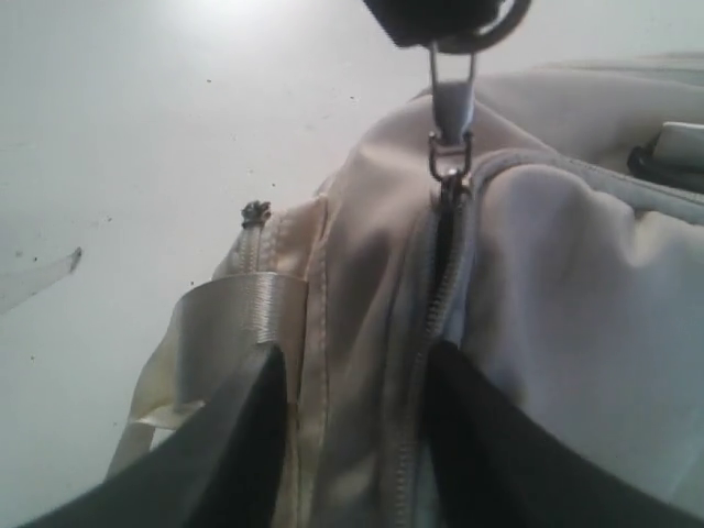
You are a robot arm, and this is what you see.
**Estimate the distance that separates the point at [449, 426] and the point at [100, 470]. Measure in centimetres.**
Approx. 22.3 cm

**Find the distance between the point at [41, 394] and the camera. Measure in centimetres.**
Approx. 27.1 cm

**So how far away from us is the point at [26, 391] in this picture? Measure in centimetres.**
Approx. 27.1 cm

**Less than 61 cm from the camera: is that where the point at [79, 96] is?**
Yes

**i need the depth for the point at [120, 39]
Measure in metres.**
Approx. 0.401 m

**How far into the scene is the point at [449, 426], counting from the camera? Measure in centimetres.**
Approx. 9.6 cm

